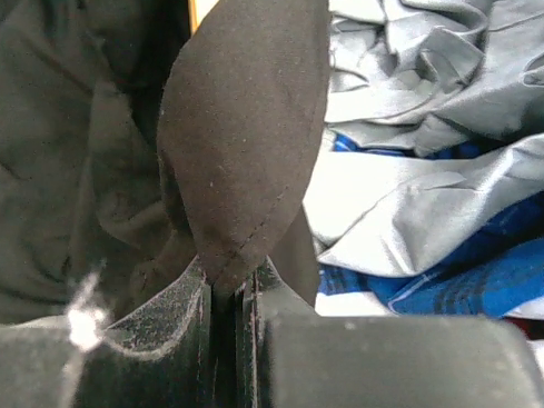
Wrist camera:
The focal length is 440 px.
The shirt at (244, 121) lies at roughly 10.5 centimeters from the camera.
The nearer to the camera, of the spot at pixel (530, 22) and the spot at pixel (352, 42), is the spot at pixel (530, 22).
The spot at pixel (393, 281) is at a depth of 38.2 centimeters.
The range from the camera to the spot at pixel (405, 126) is 44.4 centimeters.
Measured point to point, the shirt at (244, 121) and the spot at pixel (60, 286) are 29.2 centimeters apart.
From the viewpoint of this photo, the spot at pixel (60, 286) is 33.5 centimeters away.
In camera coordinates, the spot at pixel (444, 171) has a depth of 37.5 centimeters.
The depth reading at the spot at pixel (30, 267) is 33.1 centimeters.
